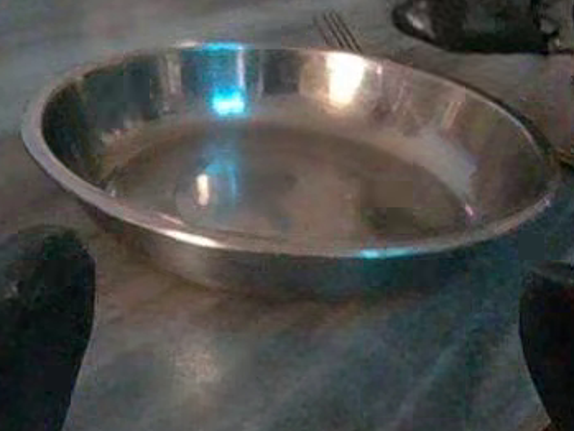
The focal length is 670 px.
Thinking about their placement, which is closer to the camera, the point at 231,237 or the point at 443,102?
the point at 231,237

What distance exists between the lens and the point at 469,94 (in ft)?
0.831

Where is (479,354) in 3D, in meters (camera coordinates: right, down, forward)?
(0.050, 0.036, 0.174)

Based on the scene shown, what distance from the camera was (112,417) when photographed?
0.140 m

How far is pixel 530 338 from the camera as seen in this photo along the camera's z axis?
0.329ft

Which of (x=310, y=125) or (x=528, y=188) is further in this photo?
(x=310, y=125)

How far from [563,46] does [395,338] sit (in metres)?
0.145

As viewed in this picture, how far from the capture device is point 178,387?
151 mm

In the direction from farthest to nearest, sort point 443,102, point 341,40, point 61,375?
point 341,40
point 443,102
point 61,375

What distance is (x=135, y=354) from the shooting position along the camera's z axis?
0.517 ft

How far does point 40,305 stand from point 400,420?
0.099 metres

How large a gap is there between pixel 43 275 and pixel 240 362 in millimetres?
86

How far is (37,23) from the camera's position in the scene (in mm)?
398

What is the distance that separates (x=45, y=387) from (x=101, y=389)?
7.0 centimetres

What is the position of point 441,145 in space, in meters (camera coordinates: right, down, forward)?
(0.058, -0.026, 0.254)

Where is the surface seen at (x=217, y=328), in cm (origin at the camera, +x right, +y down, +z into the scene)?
(-1.8, 2.9, 17.0)

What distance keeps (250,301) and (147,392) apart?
1.68 inches

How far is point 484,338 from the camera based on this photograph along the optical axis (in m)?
0.181

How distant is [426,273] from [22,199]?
129 millimetres

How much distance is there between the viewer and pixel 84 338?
0.096 meters

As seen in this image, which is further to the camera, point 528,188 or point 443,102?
point 443,102

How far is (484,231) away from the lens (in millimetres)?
168

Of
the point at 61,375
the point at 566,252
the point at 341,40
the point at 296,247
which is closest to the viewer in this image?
the point at 61,375
